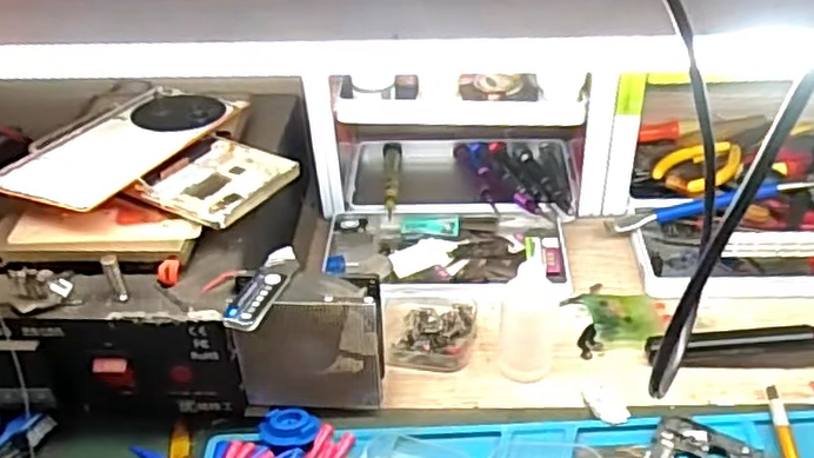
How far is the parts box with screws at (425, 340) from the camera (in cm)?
50.5
